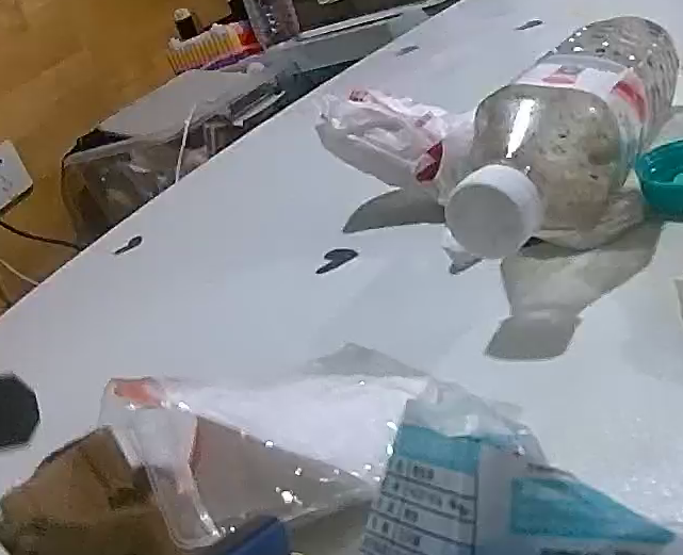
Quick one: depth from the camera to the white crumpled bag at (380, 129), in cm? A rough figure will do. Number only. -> 43
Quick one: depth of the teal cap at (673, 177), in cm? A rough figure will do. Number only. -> 33
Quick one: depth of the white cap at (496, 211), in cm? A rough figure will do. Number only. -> 28
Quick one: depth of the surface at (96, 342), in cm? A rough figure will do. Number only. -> 48
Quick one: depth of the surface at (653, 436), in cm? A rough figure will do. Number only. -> 22
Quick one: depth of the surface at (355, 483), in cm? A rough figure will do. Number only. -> 23
